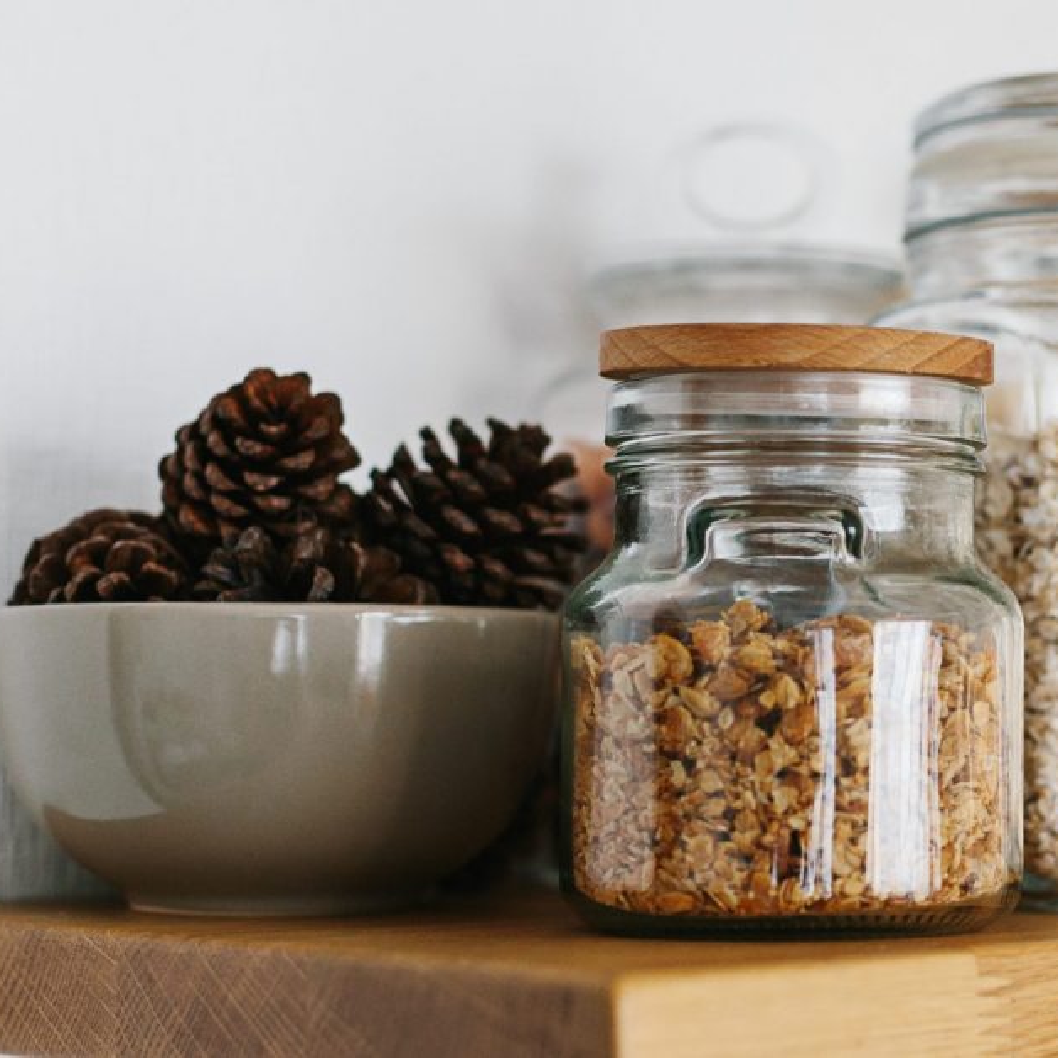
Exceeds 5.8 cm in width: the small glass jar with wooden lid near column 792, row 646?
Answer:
yes
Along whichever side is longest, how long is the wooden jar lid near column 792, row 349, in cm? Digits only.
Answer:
9.4
